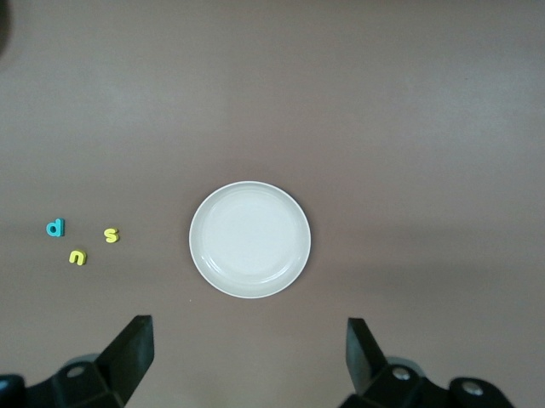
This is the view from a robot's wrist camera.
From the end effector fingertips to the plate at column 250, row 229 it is 15.4 inches.
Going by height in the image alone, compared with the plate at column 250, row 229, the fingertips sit lower.
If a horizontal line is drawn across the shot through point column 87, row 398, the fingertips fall above it.
